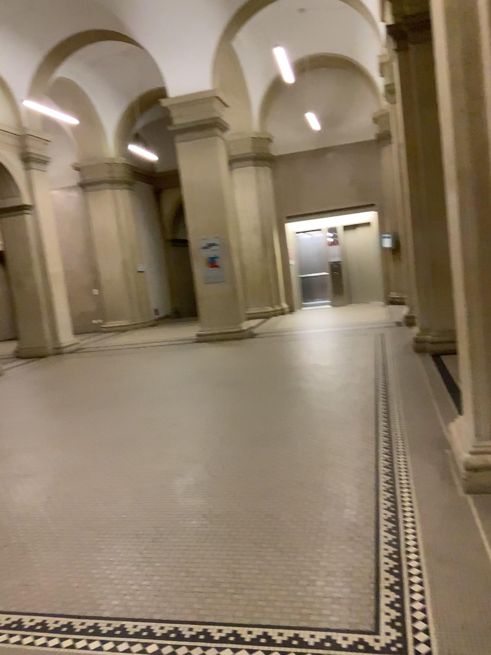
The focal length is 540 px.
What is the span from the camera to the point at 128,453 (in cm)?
444

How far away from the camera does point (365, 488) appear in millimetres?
3301

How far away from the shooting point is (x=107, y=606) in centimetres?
241

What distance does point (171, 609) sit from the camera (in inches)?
92.0

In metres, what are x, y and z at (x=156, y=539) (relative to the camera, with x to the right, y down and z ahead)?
(-0.48, 1.20, 2.97)

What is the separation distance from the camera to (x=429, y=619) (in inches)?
82.9

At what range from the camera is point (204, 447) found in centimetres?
439

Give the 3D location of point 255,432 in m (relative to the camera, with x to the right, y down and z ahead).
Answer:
(0.10, 0.96, 4.64)

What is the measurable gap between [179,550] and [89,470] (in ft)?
5.03

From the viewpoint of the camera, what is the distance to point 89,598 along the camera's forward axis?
2.49 m

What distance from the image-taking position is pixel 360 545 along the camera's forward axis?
2684 mm

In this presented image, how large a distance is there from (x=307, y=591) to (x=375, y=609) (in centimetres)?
31

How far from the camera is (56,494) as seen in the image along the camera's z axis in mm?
3740

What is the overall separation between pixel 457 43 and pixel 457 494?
99.4 inches

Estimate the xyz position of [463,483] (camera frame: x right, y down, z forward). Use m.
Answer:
(1.30, 0.97, 3.23)
